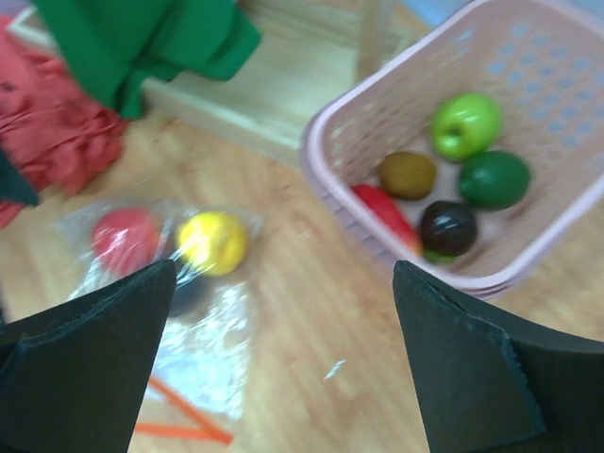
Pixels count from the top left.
hand lateral shift for the red fruit seen at x=374, y=197: Right by 3.5in
sideways offset of the yellow fruit seen at x=212, y=241 from fingertips: Left by 3.3in
L/R of the pink basket seen at x=531, y=54 w.r.t. gripper: Right
the dark purple fruit seen at x=447, y=226 distance (gripper tips): 11.3in
